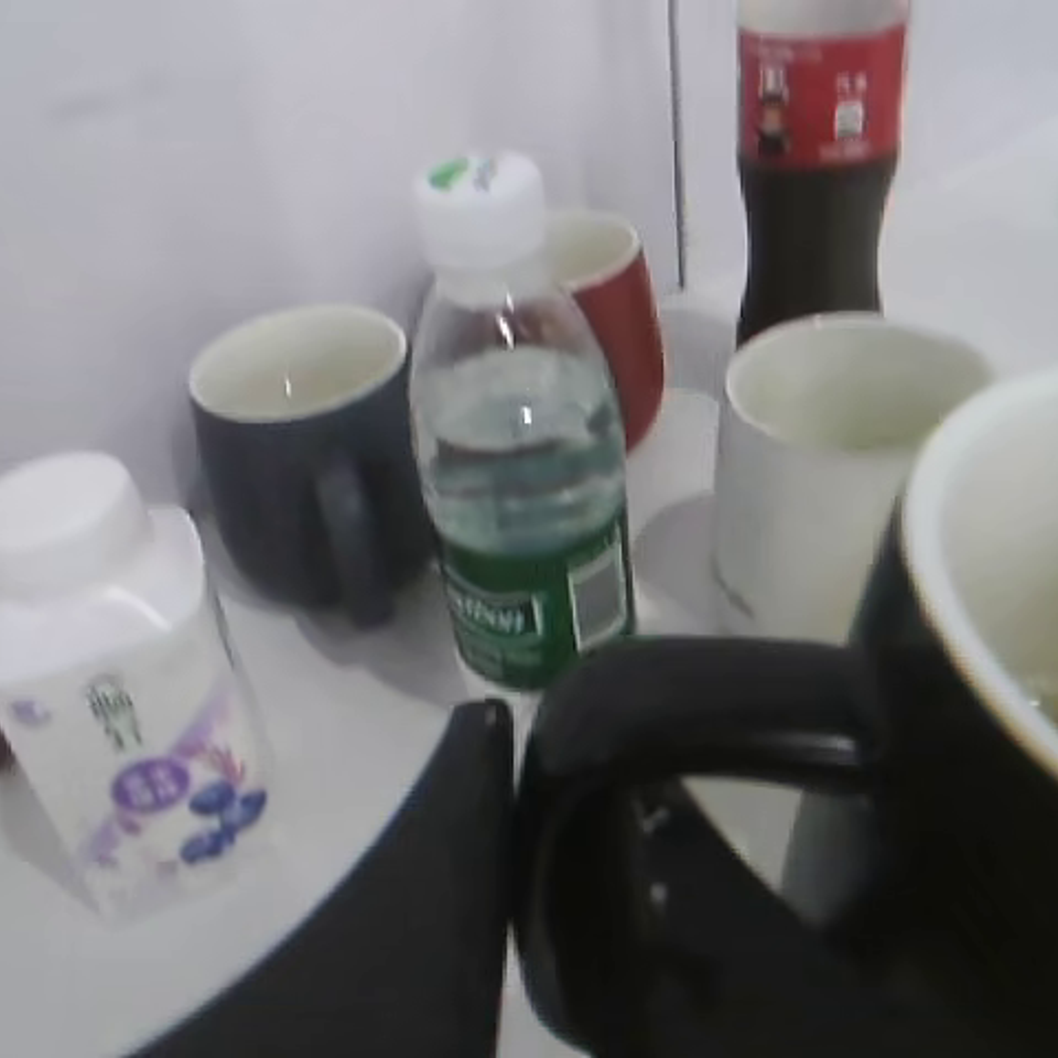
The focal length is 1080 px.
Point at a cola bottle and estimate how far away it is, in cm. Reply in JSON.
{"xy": [821, 168], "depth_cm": 40.8}
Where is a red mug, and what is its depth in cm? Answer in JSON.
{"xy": [611, 311], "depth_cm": 42.7}
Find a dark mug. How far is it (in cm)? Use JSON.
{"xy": [289, 430], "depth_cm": 35.4}
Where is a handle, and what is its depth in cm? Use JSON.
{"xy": [695, 704], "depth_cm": 8.5}
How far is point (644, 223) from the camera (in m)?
0.561
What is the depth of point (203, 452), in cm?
37.5
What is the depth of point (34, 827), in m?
0.334
